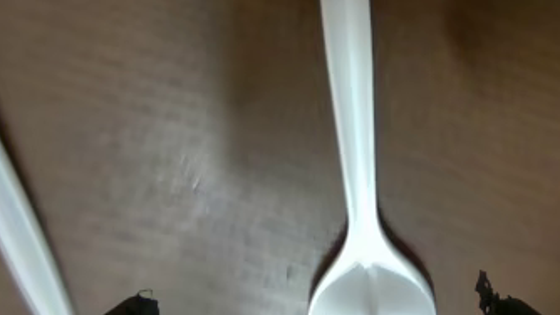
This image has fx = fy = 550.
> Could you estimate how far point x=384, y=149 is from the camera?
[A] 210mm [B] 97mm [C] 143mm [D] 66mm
C
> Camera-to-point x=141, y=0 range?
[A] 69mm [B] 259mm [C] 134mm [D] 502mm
C
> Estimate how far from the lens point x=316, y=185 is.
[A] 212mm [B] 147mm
B
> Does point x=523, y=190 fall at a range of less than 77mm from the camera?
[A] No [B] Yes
A
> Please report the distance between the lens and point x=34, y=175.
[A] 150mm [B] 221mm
A
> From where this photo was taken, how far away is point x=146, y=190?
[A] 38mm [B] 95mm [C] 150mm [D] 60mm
C
